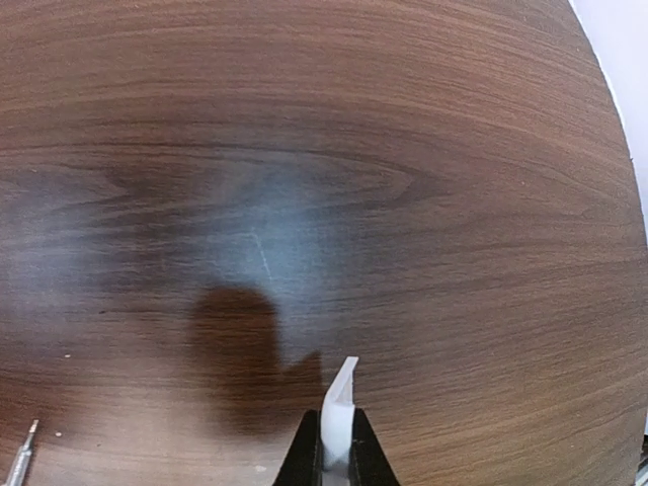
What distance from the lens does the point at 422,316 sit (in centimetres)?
16.1

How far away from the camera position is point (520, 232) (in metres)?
0.183

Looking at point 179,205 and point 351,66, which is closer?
point 179,205

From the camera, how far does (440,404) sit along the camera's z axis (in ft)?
0.512

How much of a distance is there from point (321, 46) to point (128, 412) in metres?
0.212

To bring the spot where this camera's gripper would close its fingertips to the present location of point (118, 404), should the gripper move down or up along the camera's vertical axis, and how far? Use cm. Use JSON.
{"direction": "down", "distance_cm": 1.9}

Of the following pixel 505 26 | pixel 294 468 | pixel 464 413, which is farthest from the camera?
pixel 505 26

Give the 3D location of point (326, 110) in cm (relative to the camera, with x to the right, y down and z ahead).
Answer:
(-0.1, -6.6, 16.7)

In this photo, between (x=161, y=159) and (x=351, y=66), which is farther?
(x=351, y=66)

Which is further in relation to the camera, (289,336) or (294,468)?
(289,336)

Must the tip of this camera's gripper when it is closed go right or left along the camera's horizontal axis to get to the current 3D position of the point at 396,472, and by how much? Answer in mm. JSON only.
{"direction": "right", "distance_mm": 33}

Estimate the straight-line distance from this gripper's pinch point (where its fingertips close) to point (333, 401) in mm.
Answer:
19

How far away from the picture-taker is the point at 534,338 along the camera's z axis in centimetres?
17.5

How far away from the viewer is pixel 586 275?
194 mm

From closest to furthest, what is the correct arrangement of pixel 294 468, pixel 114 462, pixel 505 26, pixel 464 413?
pixel 294 468 → pixel 114 462 → pixel 464 413 → pixel 505 26

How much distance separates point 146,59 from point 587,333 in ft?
1.071

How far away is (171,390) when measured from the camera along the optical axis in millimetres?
130

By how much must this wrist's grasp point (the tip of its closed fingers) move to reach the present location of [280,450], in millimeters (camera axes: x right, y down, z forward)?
(-24, 41, 44)

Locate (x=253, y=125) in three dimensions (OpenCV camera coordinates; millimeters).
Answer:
(-36, -56, 157)

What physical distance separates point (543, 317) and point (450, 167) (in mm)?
109

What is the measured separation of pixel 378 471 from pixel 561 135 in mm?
256

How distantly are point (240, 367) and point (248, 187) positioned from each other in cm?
8.0

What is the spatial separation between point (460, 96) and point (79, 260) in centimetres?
22.7

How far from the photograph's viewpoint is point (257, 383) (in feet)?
0.457

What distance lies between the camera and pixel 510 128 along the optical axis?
196 millimetres

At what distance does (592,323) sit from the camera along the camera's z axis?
0.190 meters

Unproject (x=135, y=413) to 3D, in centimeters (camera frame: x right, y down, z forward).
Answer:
(-8.7, 7.8, 12.4)
